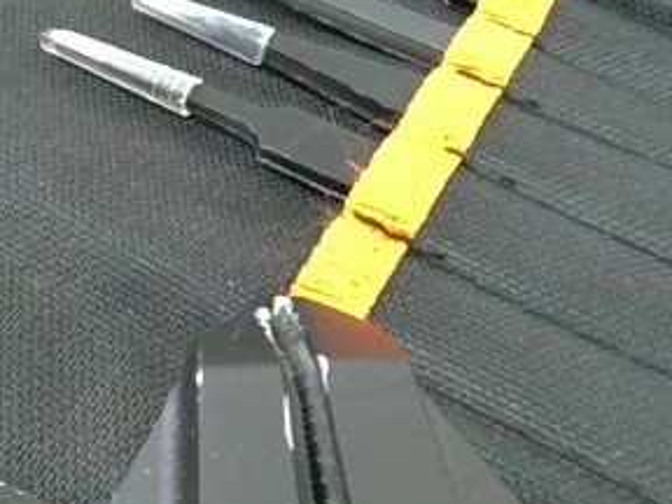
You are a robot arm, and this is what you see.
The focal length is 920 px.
Work out whether the spot at x=668, y=472 or the spot at x=572, y=33 is the more distant one.

The spot at x=572, y=33 is further.

What's the depth to the spot at x=502, y=52? Round it.

That's 0.14 m.

How far does the camera sit from the spot at x=208, y=278? Round it.

Roughly 0.11 m from the viewpoint.

Camera-to-spot at x=526, y=103 range? Round it.

Its depth is about 0.14 m.

depth from camera for the spot at x=50, y=10
Round it.

Maybe 0.13 m.

How far away does the spot at x=570, y=414 sit from the point where this was shot? Round it.

0.11 m from the camera.

How much distance lies between the spot at x=502, y=52 and the spot at x=668, y=472, point to point? Round it.

Looks like 0.07 m.

